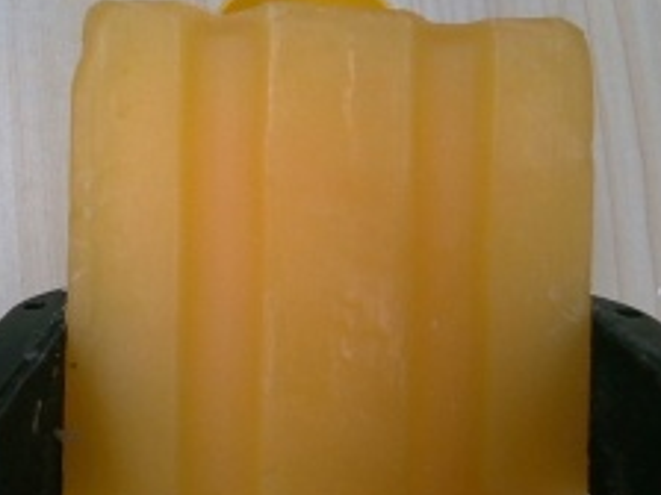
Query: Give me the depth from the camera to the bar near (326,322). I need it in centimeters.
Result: approx. 7.9 centimeters
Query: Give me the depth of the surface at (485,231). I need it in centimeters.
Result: approx. 8.4 centimeters
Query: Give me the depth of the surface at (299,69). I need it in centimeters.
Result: approx. 8.0 centimeters
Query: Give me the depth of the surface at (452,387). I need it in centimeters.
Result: approx. 8.3 centimeters
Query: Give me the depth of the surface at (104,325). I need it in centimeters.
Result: approx. 7.8 centimeters
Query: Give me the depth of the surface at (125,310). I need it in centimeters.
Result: approx. 7.8 centimeters
